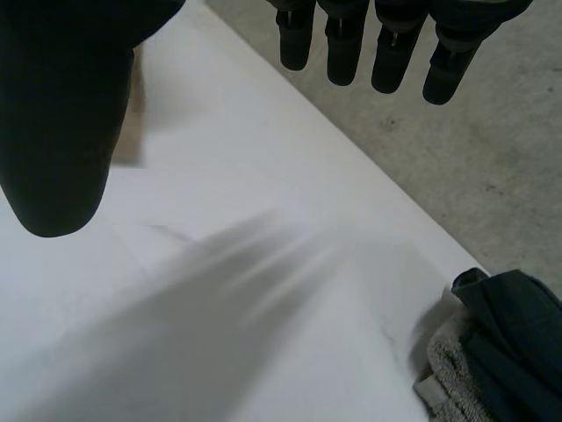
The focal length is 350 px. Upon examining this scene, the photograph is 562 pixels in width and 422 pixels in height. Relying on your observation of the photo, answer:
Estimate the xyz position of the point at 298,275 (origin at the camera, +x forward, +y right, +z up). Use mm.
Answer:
(303, 18, -59)

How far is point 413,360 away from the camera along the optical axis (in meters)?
0.31

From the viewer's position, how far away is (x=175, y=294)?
223 mm

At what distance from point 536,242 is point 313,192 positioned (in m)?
0.41

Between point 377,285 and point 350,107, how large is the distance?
41.9cm

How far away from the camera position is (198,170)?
0.33 metres

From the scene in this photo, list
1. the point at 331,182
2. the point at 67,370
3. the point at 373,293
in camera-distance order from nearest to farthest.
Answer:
the point at 67,370 → the point at 373,293 → the point at 331,182

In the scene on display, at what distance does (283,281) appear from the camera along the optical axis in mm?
288

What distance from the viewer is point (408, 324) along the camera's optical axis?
1.133ft

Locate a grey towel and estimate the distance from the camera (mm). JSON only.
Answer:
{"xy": [452, 374], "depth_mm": 261}

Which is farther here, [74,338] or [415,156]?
[415,156]

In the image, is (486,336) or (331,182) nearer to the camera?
(486,336)

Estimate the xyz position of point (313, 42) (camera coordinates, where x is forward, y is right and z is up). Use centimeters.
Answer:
(68.2, 6.9, 32.8)

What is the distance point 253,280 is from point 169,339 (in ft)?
0.28

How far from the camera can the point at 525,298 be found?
0.24 metres

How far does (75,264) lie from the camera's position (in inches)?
7.87

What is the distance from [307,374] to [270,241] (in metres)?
0.12

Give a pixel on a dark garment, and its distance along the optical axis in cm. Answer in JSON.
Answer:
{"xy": [514, 344], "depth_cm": 23.6}

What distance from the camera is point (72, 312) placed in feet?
0.59
